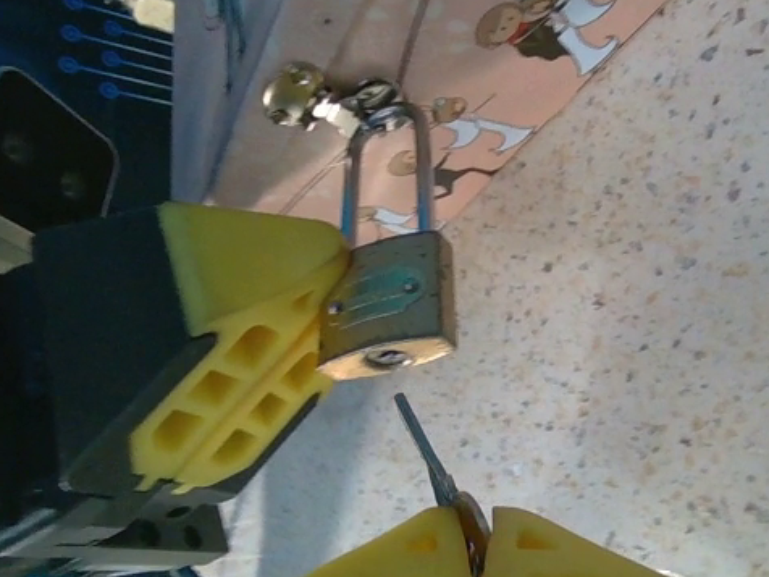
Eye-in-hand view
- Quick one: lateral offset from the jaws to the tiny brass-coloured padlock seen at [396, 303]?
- left by 1.7 centimeters
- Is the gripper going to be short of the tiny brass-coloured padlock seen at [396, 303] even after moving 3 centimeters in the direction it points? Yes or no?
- yes
